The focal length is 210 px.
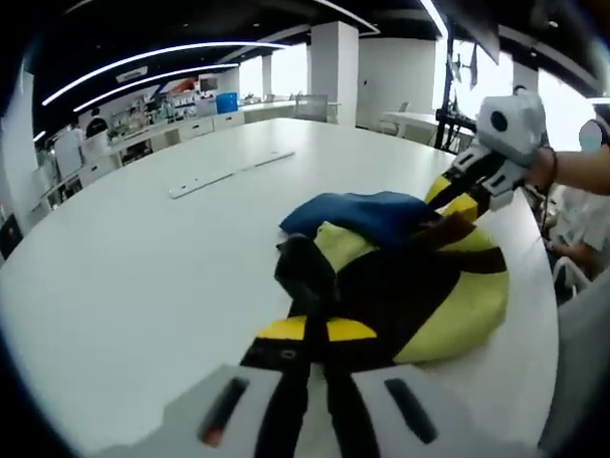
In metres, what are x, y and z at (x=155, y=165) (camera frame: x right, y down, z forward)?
(-0.484, -0.204, 0.537)

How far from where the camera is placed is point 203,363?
0.380ft

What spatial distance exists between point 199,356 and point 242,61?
23.979ft

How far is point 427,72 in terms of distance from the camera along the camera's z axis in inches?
113.96

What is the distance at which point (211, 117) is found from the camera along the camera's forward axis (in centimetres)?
194.8

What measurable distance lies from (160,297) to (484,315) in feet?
0.87

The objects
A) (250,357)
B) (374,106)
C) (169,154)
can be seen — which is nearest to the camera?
(250,357)

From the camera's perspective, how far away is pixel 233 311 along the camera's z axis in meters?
0.15

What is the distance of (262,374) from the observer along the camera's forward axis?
2.49 inches

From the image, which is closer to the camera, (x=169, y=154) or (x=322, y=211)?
(x=322, y=211)

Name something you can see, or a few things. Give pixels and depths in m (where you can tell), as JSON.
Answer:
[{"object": "big white round table", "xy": [124, 283]}, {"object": "long thin white strip", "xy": [229, 175], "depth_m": 0.394}, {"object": "garment", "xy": [425, 293]}]

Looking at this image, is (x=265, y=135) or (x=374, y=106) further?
(x=374, y=106)

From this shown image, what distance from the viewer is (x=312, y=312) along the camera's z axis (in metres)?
0.11

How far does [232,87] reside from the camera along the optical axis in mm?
5089

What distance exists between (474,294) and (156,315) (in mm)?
253

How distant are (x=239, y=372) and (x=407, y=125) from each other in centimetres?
256.1

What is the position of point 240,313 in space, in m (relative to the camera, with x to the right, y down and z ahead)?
(-0.051, 0.067, 0.154)

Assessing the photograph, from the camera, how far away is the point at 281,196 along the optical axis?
31.2 cm
